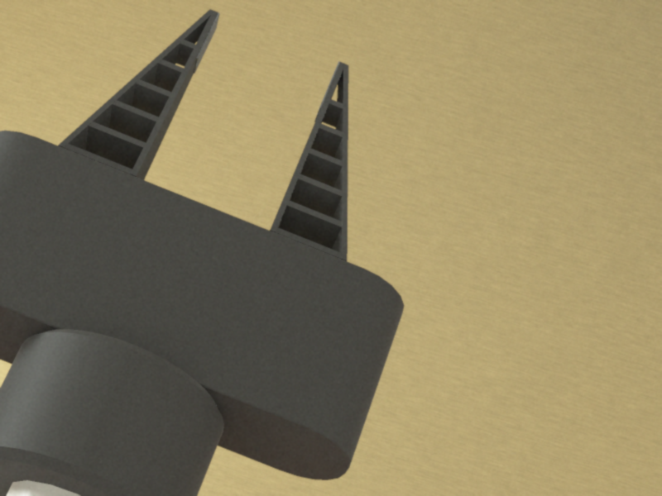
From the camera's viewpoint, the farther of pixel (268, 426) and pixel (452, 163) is pixel (452, 163).
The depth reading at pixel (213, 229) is 482 mm.
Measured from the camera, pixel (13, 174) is 476 mm away.
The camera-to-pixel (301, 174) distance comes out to 534 mm.
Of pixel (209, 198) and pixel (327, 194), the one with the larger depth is pixel (209, 198).
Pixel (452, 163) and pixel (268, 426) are 1271 mm apart.
